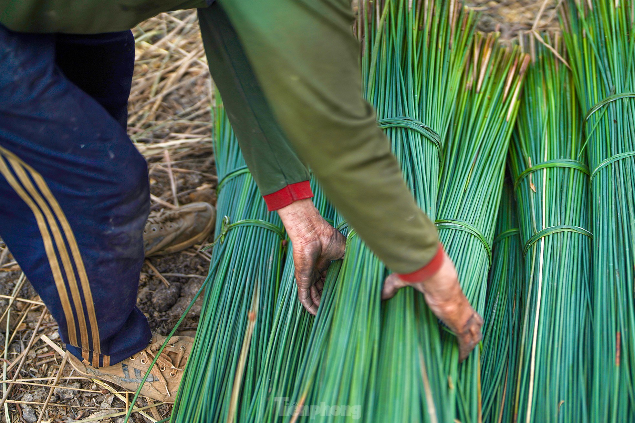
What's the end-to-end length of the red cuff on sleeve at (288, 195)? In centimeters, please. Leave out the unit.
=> 8.8
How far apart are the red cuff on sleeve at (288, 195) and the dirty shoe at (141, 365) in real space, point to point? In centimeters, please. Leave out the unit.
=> 45.8
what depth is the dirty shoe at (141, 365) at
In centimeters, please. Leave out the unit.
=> 141.1
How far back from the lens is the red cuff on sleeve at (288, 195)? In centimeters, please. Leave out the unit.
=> 132.8
